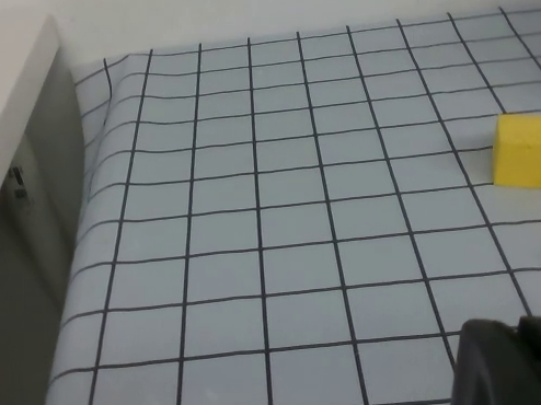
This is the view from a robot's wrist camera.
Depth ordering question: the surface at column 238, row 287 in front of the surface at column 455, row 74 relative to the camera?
yes
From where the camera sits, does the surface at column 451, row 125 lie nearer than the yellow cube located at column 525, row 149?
no
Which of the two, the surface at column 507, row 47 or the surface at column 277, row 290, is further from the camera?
the surface at column 507, row 47
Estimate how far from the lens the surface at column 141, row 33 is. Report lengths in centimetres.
69.2 centimetres
